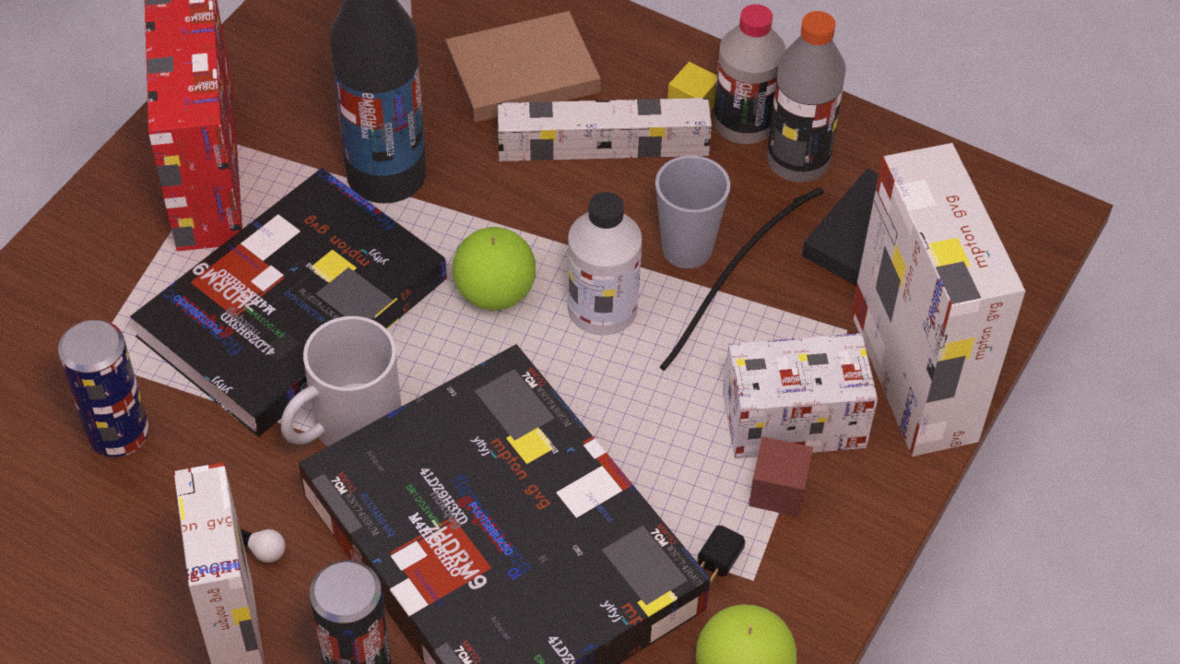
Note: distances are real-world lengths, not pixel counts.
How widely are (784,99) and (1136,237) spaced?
39.99 inches

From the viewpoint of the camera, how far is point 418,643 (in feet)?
5.280

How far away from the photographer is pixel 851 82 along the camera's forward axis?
9.406 ft

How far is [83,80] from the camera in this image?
2.845m

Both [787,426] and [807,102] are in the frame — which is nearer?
[787,426]

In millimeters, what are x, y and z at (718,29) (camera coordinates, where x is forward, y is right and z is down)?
(2924, 185, -434)

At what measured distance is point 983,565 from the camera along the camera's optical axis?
2.406 m

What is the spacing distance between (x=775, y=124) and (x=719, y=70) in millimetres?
75

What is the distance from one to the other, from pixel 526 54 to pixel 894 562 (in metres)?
0.639

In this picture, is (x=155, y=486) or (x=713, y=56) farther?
(x=713, y=56)

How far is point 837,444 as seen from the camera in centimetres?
174.4

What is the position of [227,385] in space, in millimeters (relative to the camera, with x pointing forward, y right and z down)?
(1746, -311, 45)

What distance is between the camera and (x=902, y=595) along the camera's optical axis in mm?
2381

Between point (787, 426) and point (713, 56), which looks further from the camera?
point (713, 56)

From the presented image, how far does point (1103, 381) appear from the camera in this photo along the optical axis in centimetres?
256.8

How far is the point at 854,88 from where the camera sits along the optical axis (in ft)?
9.386

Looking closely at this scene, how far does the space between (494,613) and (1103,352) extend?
1.254 metres
